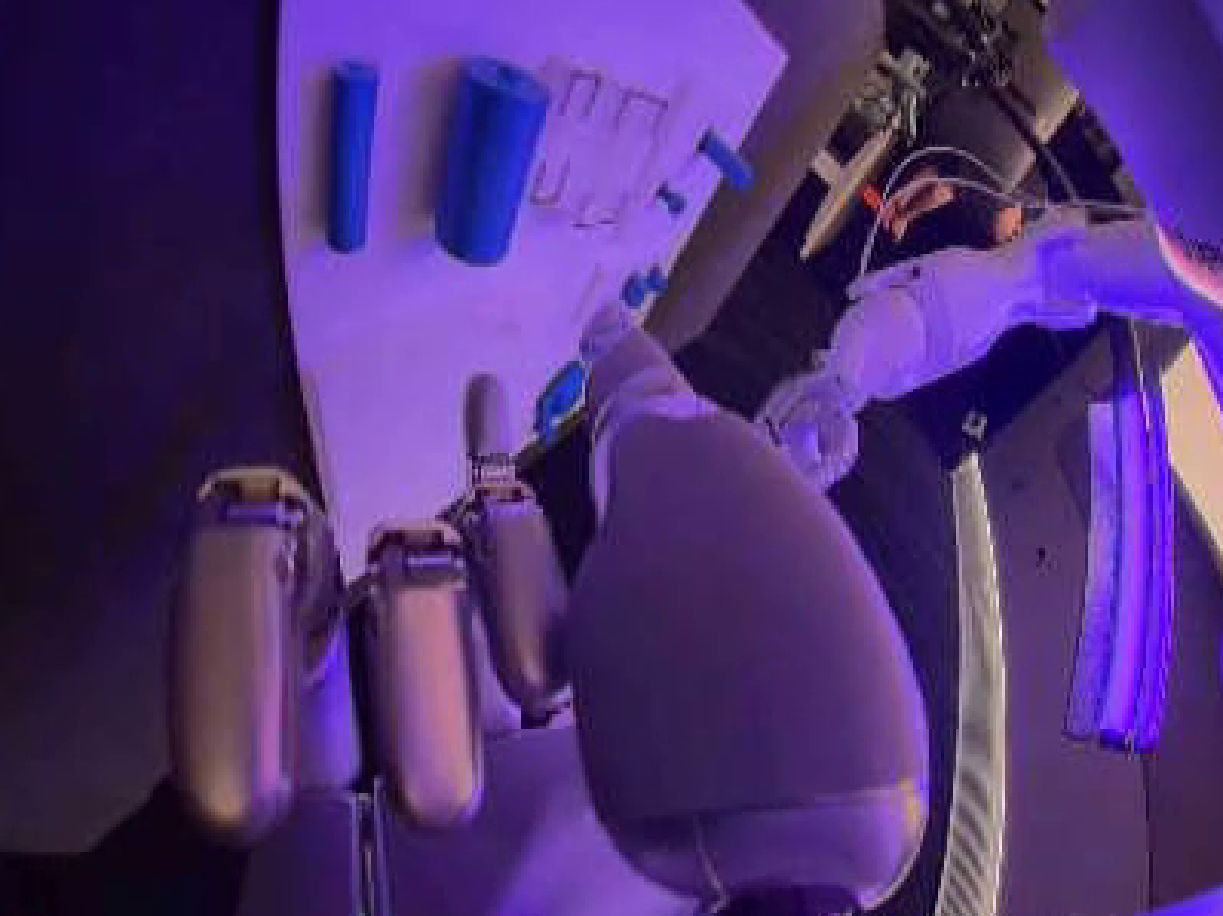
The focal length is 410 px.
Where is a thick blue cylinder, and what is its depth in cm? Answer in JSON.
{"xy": [501, 108], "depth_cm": 11.1}
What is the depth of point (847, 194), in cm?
128.7
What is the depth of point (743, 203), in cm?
46.4
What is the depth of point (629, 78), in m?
0.177
